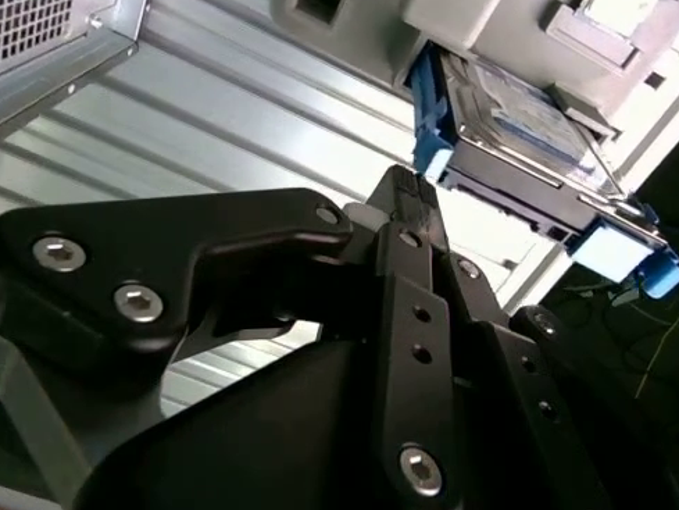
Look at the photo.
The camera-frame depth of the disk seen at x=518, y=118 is 9.7 inches.
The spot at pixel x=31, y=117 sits 9.7 inches from the camera.
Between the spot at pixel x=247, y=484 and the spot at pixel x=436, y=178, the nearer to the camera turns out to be the spot at pixel x=247, y=484.
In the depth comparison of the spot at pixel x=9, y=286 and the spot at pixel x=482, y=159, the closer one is the spot at pixel x=9, y=286.
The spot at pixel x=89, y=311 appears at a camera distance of 2.7 inches.
